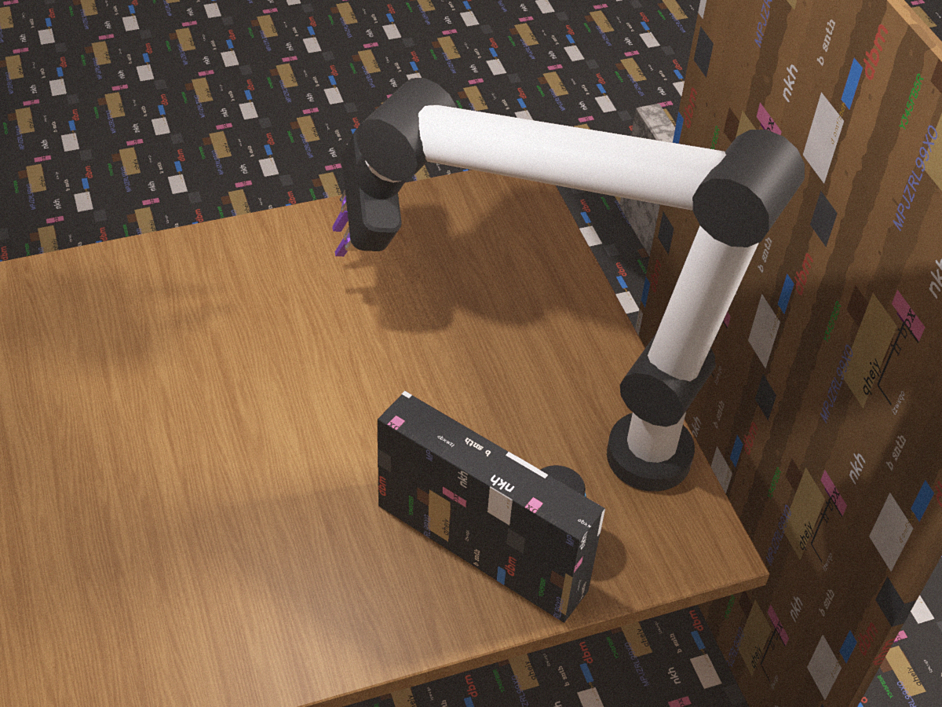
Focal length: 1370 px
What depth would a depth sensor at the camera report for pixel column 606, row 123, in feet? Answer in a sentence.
From where the picture was taken, pixel column 606, row 123 is about 11.7 feet away.

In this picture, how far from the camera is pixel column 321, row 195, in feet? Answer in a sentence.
From the lens, pixel column 321, row 195 is about 11.0 feet away.

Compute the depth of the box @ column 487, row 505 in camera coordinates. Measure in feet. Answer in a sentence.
Measured from the camera, the box @ column 487, row 505 is 5.1 feet away.

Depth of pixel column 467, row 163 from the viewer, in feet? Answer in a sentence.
Pixel column 467, row 163 lies at roughly 5.1 feet from the camera.

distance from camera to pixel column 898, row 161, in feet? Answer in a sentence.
The distance from the camera to pixel column 898, row 161 is 5.4 feet.

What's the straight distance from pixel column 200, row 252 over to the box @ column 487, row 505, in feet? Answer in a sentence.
The actual distance between pixel column 200, row 252 and the box @ column 487, row 505 is close to 2.3 feet.

